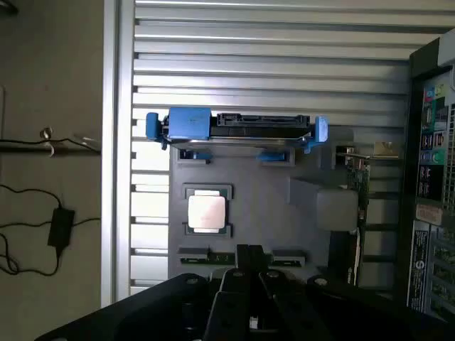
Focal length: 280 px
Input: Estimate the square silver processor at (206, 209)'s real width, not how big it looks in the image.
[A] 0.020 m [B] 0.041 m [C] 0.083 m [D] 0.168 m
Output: B
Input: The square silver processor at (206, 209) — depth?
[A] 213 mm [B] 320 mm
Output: B
